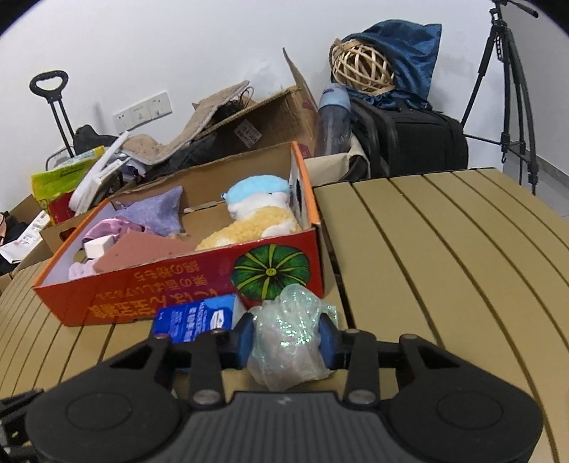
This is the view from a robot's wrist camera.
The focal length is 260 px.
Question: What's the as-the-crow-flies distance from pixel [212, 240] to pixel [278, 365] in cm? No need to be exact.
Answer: My estimate is 12 cm.

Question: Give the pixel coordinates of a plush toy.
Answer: [256, 214]

